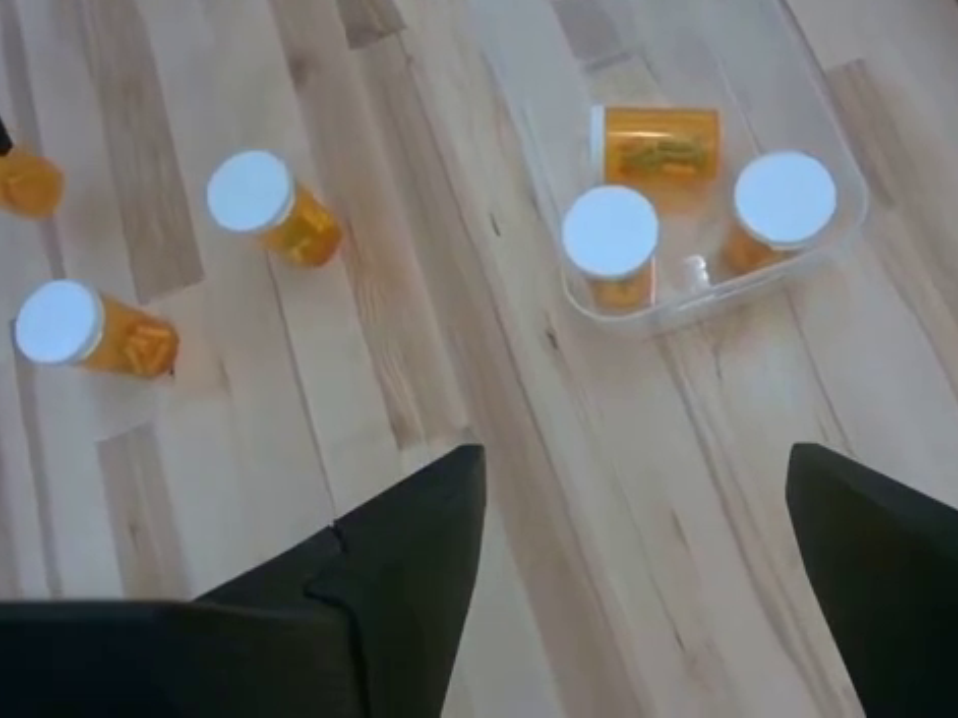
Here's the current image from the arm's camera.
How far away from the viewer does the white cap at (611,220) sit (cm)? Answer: Somewhere near 30.7 cm.
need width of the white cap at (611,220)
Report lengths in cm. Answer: I'd estimate 4.4 cm.
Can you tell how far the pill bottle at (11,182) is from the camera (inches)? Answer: It's about 15.2 in away.
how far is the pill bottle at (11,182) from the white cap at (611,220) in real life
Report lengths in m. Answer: Close to 0.362 m.
